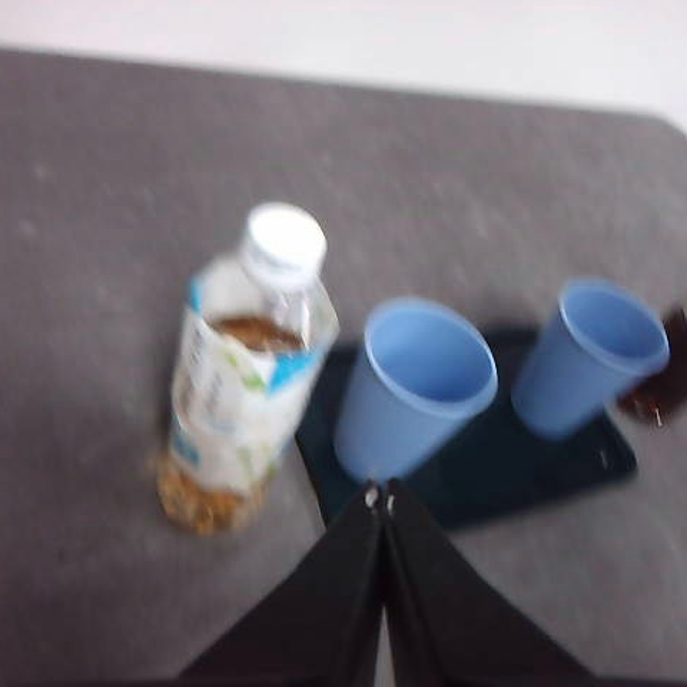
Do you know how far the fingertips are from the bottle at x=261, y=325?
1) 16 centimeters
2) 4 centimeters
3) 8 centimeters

1

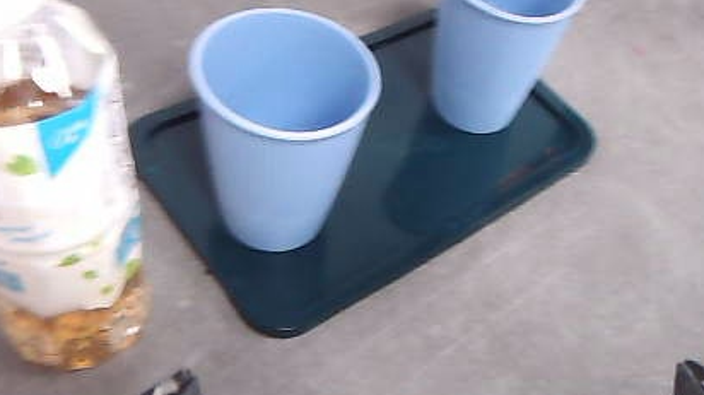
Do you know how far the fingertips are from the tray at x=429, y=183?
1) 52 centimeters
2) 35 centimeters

2

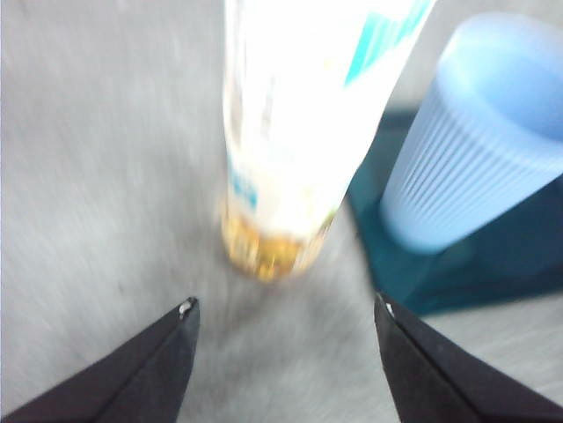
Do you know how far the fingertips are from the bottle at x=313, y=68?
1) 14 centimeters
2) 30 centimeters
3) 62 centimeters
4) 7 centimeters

4

